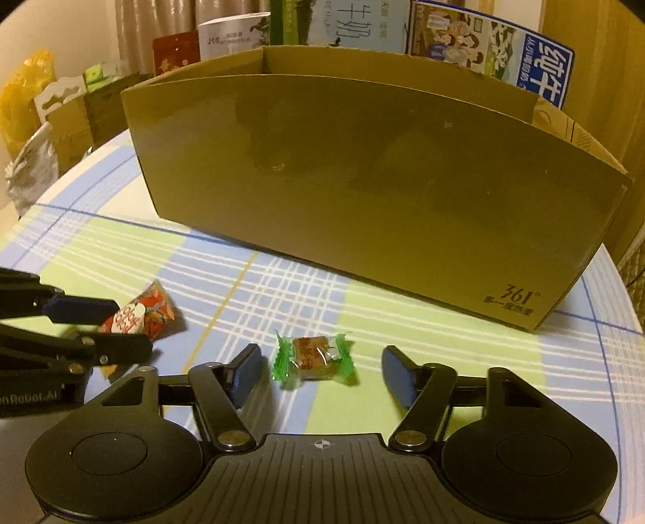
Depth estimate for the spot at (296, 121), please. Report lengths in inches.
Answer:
About 5.4 inches
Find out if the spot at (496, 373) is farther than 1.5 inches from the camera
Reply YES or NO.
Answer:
YES
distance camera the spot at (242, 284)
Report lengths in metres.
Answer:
About 0.206 metres
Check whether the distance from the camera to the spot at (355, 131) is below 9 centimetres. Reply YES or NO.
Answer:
NO
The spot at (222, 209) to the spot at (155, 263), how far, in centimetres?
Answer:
About 7.3 centimetres
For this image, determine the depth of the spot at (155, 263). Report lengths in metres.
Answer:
About 0.218 metres
